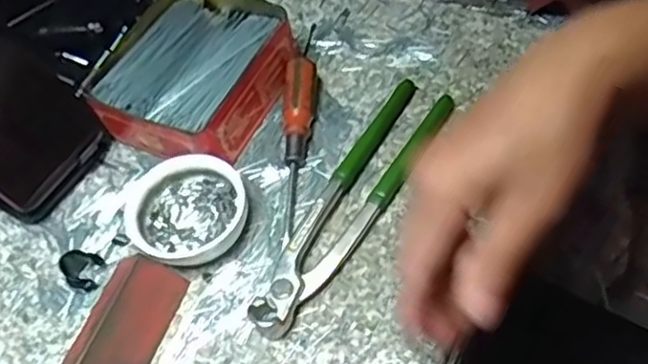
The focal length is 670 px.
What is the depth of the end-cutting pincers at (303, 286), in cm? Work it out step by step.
Edge pixels: (445, 94), (267, 337)
Real span ≈ 19.1 cm
Apparent span = √((445 − 267)² + (337 − 94)²) = 301 px
Depth = focal length × real span / apparent span = 670 × 19.1 / 301 = 42.5 cm
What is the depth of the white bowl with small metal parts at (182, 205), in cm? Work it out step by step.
Edge pixels: (123, 211), (249, 210)
Real span ≈ 7.8 cm
Apparent span = √((249 − 123)² + (211 − 210)²) = 126 px
Depth = focal length × real span / apparent span = 670 × 7.8 / 126 = 41.5 cm
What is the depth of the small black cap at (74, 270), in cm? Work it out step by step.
Edge pixels: (58, 264), (105, 264)
Real span ≈ 2.9 cm
Apparent span = 105 − 58 = 47 px
Depth = focal length × real span / apparent span = 670 × 2.9 / 47 = 41.3 cm
